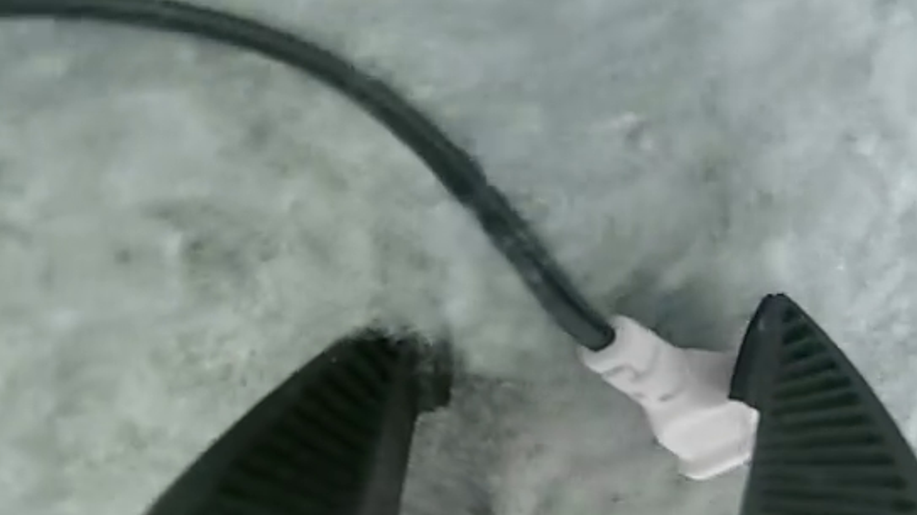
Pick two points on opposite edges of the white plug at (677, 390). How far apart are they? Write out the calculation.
Actual span: about 1.7 cm
Edges: (647, 418), (721, 352)
Span in the image = sqrt((721 - 647)^2 + (418 - 352)^2) = 99 px
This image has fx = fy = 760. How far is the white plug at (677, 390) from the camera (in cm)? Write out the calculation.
Distance = focal length * actual span / span in the image = 760 * 1.7 / 99 = 13.1 cm
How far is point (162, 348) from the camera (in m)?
0.107
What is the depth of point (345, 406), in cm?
9.9
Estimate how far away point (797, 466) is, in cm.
9.0
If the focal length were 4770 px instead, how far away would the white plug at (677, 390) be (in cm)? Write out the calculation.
Distance = focal length * actual span / span in the image = 4770 * 1.7 / 99 = 81.9 cm
